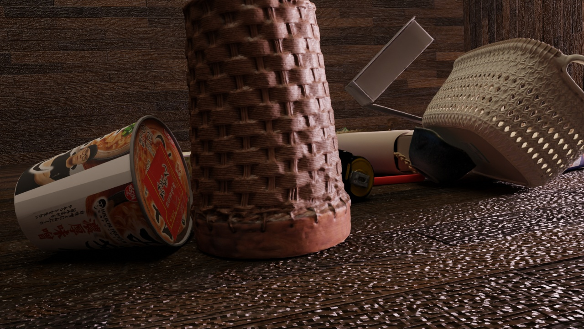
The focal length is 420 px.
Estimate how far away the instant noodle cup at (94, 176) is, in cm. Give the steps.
Endpoints: (14, 191), (191, 191)
Real size ≈ 16.7 cm
Apparent size = 191 - 14 = 177 px
Distance from the camera = focal length · real size / apparent size = 420 · 16.7 / 177 = 39.6 cm
